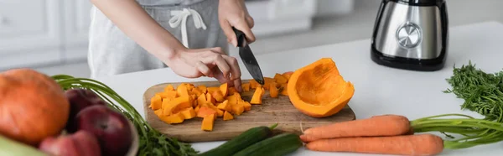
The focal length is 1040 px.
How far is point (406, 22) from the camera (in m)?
2.151
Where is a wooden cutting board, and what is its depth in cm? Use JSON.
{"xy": [241, 122], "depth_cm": 184.4}
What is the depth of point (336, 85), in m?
1.940
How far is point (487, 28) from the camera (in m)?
2.477
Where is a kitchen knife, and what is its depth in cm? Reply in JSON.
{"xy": [248, 57], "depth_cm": 200.6}
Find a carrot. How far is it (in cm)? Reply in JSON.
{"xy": [360, 128], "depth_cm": 179.6}
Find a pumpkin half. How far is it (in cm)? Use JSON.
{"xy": [319, 89], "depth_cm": 196.4}
